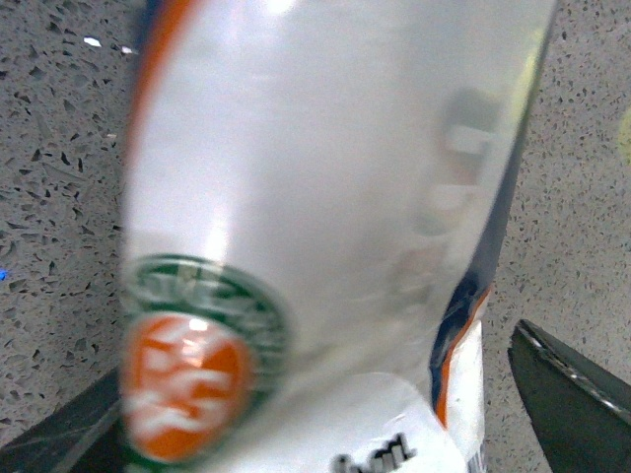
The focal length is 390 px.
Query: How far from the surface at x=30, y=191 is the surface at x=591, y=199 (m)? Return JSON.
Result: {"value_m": 0.217}
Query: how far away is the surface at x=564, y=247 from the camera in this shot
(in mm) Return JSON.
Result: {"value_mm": 178}
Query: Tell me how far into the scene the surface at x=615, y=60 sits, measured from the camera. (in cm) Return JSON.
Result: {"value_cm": 18.1}
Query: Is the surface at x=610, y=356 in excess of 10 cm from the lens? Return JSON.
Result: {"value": true}
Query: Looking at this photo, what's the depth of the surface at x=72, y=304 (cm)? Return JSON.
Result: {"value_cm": 9.7}
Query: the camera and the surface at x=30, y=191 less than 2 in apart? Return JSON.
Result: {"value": false}
